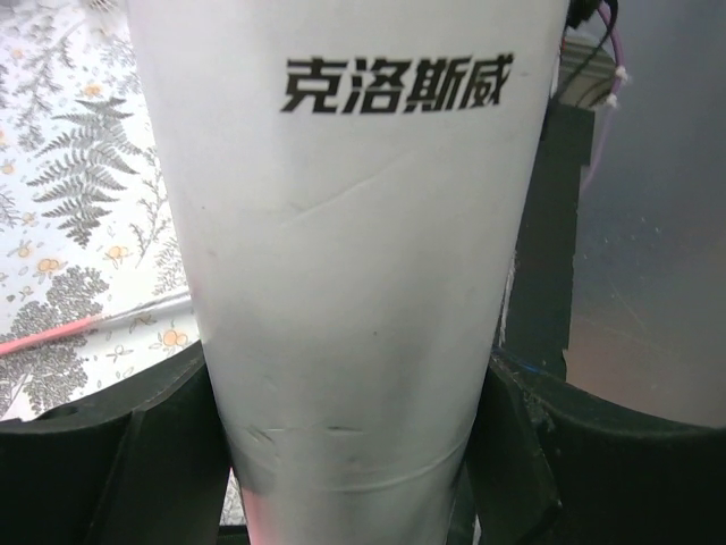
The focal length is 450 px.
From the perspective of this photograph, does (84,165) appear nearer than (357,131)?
No

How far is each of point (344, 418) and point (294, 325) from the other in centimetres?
2.1

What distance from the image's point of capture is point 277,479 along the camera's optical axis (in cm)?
9.0

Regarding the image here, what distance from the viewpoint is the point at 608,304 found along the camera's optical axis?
0.377 meters

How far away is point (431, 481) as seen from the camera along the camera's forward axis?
0.095 meters

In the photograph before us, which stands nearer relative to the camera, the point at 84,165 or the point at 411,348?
the point at 411,348

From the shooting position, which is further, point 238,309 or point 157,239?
point 157,239

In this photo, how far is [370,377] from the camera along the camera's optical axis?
2.80 inches

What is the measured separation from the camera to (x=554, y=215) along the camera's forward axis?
1.310 ft

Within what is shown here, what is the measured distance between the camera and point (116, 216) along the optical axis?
394 mm

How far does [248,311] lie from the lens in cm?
6.8

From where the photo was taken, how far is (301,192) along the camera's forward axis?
0.054 metres

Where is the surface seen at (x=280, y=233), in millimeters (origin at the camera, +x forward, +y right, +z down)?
(58, -10, -6)

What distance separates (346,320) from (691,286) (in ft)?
1.426

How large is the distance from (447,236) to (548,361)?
0.340 metres

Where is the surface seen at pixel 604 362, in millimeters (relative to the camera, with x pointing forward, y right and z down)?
(361, 205, 70)

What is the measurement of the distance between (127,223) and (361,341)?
388mm

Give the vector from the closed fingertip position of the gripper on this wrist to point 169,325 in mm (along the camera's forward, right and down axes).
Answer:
(215, -150, 22)

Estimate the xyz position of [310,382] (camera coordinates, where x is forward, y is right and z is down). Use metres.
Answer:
(0.072, -0.007, 0.017)

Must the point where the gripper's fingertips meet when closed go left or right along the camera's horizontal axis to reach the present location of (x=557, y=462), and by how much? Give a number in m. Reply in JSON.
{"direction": "right", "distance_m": 0.035}

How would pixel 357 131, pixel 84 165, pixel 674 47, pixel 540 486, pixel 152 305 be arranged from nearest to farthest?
1. pixel 357 131
2. pixel 540 486
3. pixel 152 305
4. pixel 84 165
5. pixel 674 47

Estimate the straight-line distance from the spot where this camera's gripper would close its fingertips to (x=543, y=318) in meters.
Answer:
0.273

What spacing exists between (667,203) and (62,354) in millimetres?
545

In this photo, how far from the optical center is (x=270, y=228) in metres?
0.058

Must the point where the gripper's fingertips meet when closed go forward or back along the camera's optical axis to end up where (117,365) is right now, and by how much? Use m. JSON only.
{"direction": "forward", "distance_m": 0.205}

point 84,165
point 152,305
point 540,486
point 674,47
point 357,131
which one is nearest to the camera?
point 357,131
